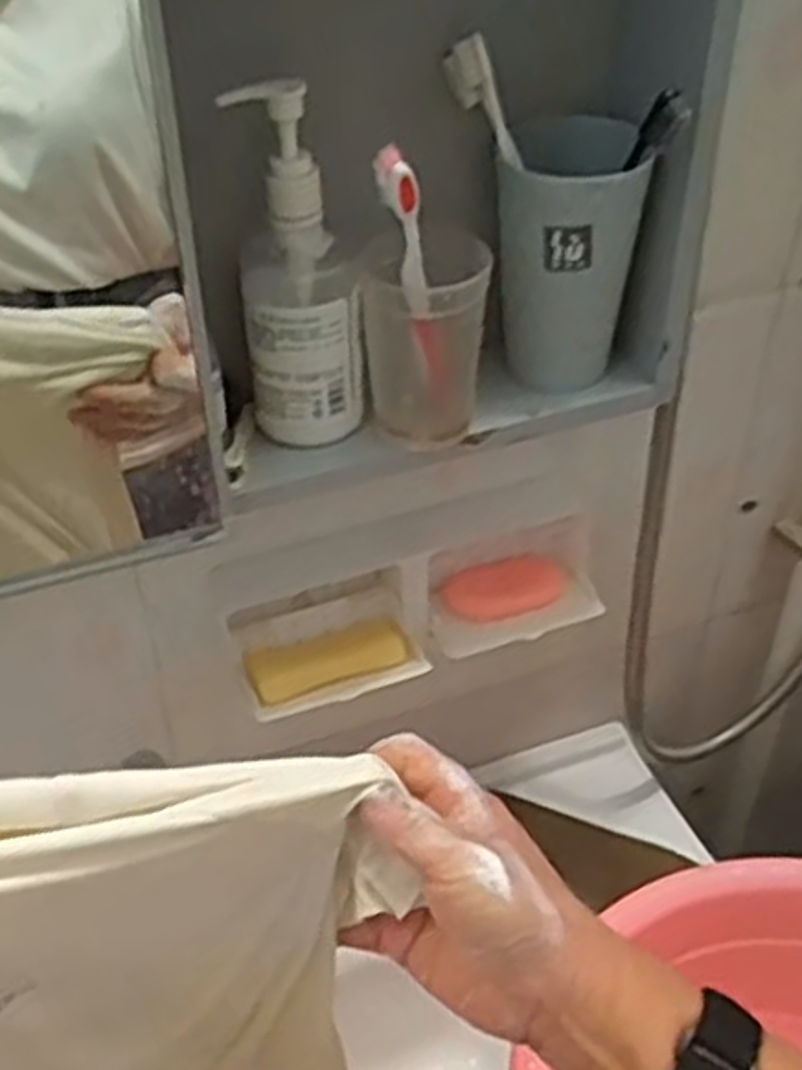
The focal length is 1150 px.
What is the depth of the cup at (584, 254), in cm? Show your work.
Edges: (576, 115), (576, 391)
Actual size ≈ 15.0 cm
Size in the image = 391 − 115 = 276 px
Distance from the camera = focal length × actual size / size in the image = 1150 × 15.0 / 276 = 62.5 cm
